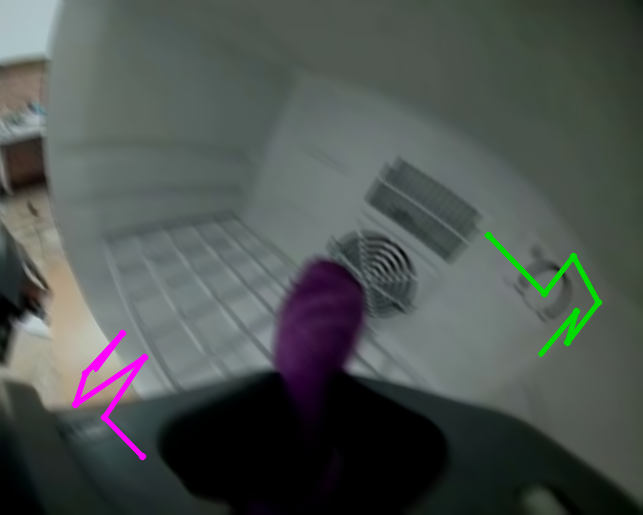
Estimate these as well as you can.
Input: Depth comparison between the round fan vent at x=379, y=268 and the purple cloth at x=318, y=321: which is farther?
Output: round fan vent
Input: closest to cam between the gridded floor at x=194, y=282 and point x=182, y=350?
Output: point x=182, y=350
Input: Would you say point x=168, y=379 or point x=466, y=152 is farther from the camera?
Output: point x=466, y=152
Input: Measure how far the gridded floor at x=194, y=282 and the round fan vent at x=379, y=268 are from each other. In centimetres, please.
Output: 16.0
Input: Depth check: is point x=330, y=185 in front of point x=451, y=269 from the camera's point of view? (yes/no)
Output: No.
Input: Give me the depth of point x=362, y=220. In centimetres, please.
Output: 17.7
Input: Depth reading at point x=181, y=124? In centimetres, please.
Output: 12.4
